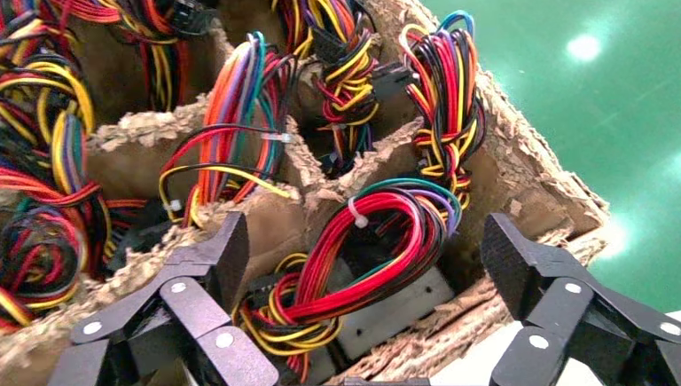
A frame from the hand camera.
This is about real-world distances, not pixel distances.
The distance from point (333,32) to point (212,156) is eight centimetres.
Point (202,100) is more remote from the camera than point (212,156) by four centimetres.
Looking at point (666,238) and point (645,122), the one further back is point (645,122).
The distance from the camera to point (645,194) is one hundred twenty-nine centimetres.
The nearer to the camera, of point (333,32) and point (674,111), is point (333,32).
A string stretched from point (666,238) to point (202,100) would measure one hundred fifty-two centimetres.
